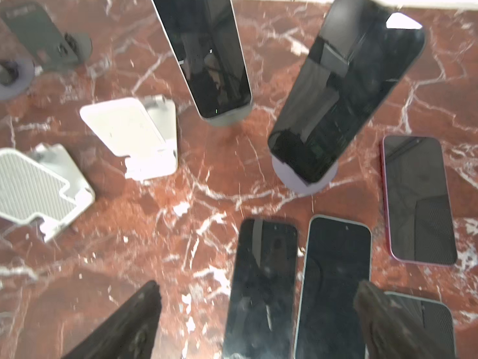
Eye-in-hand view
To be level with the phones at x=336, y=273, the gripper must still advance 4.2 inches.
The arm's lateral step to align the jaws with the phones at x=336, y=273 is 3.5 inches to the right.
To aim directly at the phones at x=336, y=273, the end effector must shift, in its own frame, down.
